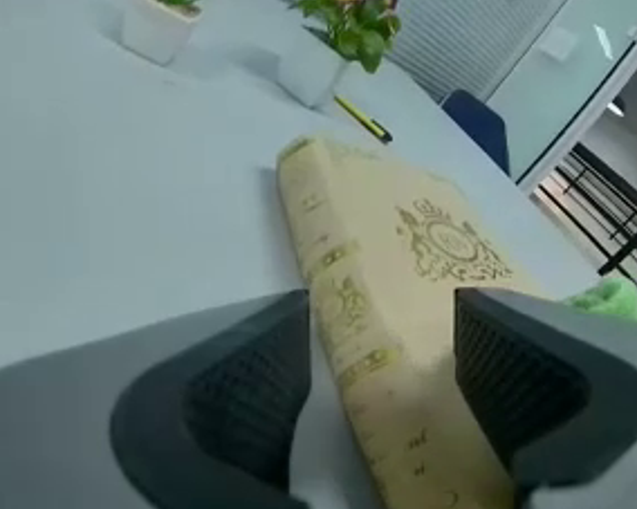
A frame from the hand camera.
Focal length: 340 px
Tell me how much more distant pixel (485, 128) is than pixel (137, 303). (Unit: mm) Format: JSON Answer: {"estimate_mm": 837}
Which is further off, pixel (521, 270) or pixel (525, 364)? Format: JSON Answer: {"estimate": "pixel (521, 270)"}
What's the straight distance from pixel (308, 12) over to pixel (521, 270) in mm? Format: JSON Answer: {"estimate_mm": 289}
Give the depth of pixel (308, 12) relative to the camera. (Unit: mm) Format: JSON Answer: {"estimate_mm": 260}
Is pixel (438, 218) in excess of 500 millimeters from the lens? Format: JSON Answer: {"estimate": false}
